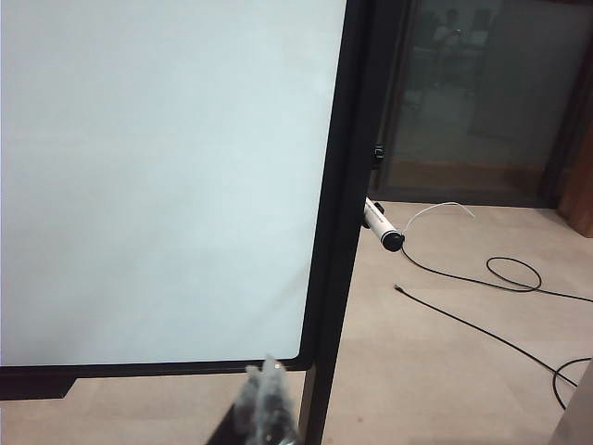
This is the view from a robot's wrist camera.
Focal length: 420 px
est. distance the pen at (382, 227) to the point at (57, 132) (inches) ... 9.6
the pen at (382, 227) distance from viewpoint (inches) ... 12.6
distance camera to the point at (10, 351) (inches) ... 14.7
